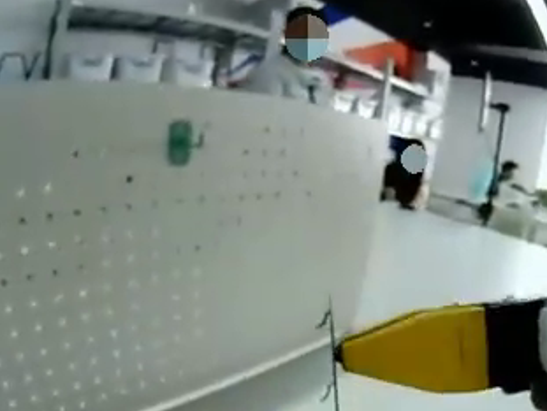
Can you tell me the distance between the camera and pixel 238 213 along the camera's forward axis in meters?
0.417

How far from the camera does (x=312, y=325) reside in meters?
0.555

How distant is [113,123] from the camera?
1.000ft

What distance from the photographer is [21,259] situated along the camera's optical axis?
0.886 ft

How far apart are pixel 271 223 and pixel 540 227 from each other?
3.016 m

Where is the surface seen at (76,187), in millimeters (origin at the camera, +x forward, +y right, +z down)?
(295, -171, -22)

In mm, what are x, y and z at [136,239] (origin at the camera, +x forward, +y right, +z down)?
(343, -133, 29)

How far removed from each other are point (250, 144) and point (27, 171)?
231mm

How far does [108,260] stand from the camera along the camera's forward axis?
12.89 inches

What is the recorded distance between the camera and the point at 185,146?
0.357 m

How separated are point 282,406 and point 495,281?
2.746 feet

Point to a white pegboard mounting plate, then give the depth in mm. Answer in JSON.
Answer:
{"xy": [92, 264], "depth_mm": 317}

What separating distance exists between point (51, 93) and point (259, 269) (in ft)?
1.023

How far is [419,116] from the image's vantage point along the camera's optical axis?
4.505m

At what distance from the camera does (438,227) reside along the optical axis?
1.586 m

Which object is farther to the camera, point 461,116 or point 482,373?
point 461,116

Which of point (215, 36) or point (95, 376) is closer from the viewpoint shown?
point (95, 376)
